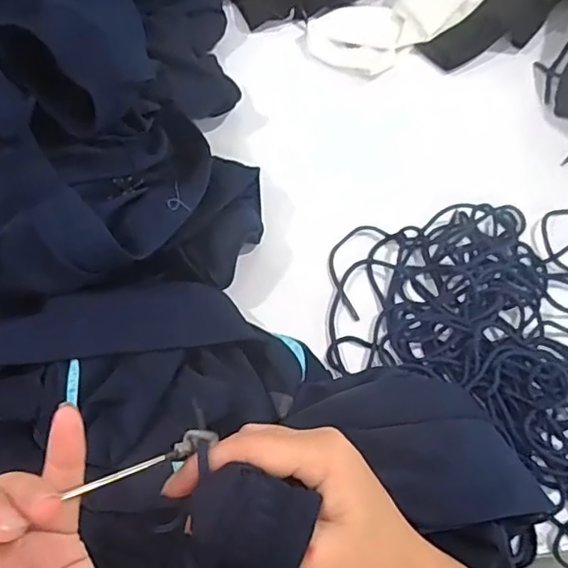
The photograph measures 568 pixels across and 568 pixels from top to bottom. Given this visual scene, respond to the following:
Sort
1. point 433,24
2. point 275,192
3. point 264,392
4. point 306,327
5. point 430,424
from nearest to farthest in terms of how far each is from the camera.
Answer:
1. point 430,424
2. point 264,392
3. point 306,327
4. point 275,192
5. point 433,24

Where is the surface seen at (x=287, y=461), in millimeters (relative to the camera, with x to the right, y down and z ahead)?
(1, 81, 253)

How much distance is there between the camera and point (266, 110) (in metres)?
0.695

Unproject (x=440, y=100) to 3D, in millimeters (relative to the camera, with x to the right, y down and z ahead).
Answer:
(176, -208, 740)

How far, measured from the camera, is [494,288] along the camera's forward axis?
60.7 cm

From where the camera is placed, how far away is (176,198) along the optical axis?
527 millimetres

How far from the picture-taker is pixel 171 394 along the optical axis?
1.488 feet

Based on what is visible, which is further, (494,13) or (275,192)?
(494,13)

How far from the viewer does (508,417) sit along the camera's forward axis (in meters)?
0.536

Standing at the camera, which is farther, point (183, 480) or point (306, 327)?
point (306, 327)

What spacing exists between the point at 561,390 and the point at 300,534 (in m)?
0.390

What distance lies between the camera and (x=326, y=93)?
713 mm

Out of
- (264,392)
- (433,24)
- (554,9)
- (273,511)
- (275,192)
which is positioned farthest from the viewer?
(554,9)

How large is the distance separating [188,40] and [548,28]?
0.450m

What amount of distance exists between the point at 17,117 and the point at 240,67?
0.340m

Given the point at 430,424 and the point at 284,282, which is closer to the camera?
the point at 430,424

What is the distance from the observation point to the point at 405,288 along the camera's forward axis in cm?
60.5

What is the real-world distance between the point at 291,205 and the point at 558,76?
363 mm

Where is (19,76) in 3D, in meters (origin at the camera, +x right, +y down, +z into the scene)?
(-0.208, -0.160, 0.450)

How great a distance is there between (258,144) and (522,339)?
344mm

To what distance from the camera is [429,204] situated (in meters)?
0.667

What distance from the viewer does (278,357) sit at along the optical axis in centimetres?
50.0

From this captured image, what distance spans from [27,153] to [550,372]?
492 millimetres
